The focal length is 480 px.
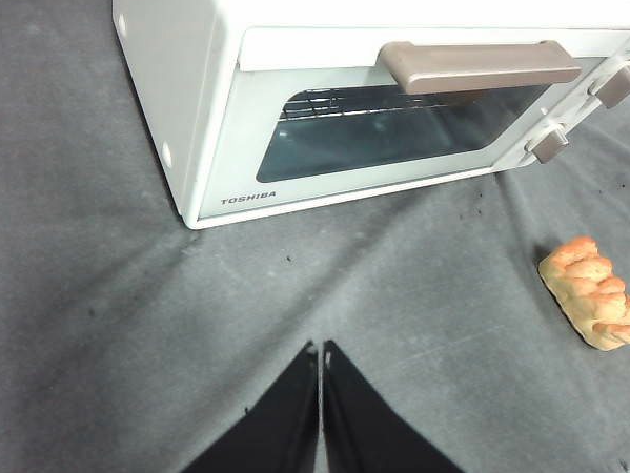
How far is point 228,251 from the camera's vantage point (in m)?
0.373

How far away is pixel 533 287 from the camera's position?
461 mm

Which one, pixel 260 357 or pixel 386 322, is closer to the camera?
pixel 260 357

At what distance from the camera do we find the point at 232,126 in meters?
0.256

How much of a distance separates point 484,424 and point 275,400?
337 millimetres

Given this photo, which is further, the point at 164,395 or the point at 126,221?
the point at 126,221

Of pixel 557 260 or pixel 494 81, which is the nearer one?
pixel 494 81

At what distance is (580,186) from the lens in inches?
22.40

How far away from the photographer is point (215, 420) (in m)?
0.309

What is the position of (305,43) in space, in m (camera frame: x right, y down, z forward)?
(-0.004, -0.088, 0.219)

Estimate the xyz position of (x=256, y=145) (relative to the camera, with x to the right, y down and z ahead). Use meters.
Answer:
(-0.034, -0.053, 0.281)

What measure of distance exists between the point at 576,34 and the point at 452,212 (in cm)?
20.3

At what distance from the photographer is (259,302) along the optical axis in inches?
14.19

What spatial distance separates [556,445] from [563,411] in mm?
31

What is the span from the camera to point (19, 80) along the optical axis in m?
0.388

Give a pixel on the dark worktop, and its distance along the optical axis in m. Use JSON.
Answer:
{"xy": [82, 305], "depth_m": 0.318}

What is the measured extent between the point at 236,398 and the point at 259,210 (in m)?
0.134

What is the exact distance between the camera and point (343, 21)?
0.216 m
